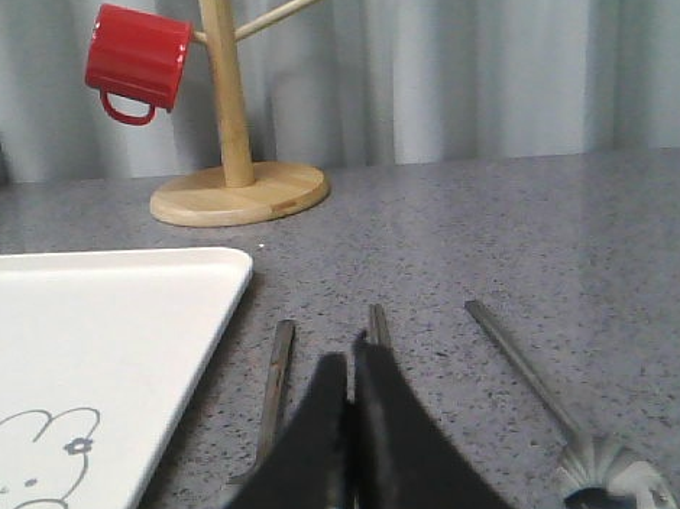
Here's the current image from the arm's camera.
Operator: how far left or right do the fingers have to go to be in line with the chopsticks near column 277, row 369
Robot: Left by 3.6 cm.
Operator: Alignment to the spoon near column 608, row 505, two components please: lateral and vertical.
Robot: Right by 8.4 cm, down by 10.4 cm.
Operator: Please estimate how far the spoon near column 608, row 505 lies ahead of the gripper tips along its pointing axis.
Robot: Approx. 9.0 cm.
Operator: How far ahead of your fingertips is the chopsticks near column 277, row 369, counting only the way the gripper faces?
Robot: Approx. 19.3 cm.
